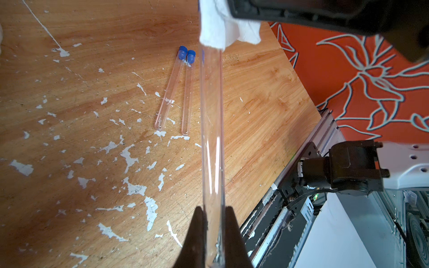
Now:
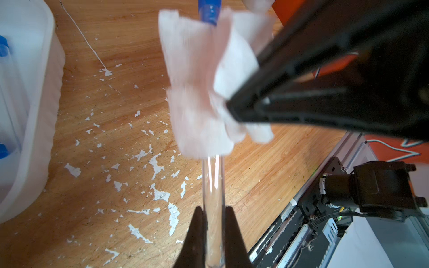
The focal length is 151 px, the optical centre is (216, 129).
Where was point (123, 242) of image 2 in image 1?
[92, 244]
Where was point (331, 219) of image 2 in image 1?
[308, 199]
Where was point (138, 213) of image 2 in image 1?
[109, 211]
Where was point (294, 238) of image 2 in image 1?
[275, 220]
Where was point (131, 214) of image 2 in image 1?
[101, 212]
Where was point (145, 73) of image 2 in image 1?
[112, 55]
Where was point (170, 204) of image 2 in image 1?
[147, 198]
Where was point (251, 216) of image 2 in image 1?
[233, 203]
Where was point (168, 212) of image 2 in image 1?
[145, 207]
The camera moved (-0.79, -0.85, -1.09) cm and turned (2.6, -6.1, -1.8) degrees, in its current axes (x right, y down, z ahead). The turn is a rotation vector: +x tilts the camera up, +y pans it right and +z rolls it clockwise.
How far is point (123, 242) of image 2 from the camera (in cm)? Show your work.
Same point in image 1: (92, 244)
Lens distortion: small, but non-square pixels can throw off triangulation
Depth ≈ 18.6 cm
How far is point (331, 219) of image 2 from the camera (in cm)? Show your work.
Same point in image 1: (308, 199)
Lens distortion: small, but non-square pixels can throw off triangulation
Depth ≈ 34.1 cm
